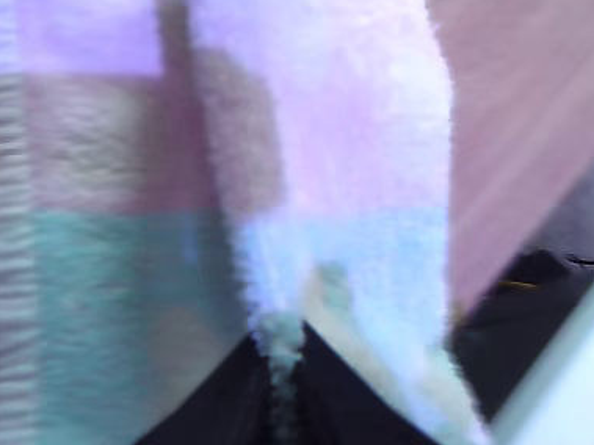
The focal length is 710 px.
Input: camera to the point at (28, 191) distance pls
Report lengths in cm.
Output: 19.7 cm
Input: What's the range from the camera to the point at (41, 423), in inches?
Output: 7.6 in
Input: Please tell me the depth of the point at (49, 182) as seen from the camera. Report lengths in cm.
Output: 19.9 cm
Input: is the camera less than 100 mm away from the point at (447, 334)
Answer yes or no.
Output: No
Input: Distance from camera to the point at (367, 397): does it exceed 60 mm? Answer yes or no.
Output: Yes
